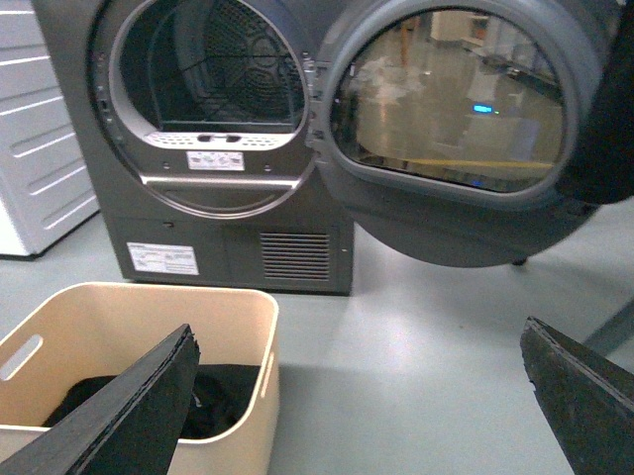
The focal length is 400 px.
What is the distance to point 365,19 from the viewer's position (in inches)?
21.85

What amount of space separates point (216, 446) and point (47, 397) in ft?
1.114

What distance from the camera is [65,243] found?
122.7cm

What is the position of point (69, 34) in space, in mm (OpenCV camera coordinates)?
(-461, -389, 728)

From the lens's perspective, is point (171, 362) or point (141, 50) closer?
point (171, 362)

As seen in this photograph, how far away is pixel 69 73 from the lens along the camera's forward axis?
0.766 meters

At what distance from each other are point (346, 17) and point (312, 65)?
4.40 inches

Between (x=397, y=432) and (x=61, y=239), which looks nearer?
(x=397, y=432)

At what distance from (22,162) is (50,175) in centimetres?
8.4

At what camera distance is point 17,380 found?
0.529 metres

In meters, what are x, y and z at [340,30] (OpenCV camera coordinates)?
(0.035, -0.325, 0.600)

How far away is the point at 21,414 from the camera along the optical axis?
0.537 m

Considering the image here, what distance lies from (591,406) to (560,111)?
21.32 inches

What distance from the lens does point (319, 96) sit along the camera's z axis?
0.639 m

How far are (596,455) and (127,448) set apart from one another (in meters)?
0.090

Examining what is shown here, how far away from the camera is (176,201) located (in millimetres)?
907

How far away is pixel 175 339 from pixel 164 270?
38.56 inches

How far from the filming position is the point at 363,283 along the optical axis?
1038 millimetres

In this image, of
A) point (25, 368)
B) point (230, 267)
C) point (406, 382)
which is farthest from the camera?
point (230, 267)

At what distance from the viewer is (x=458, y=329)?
0.889 metres

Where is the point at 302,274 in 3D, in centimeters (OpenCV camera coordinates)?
(-3.6, 7.9, 96.5)

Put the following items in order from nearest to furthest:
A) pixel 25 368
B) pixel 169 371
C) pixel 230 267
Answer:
pixel 169 371
pixel 25 368
pixel 230 267

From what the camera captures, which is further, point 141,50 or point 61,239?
point 61,239
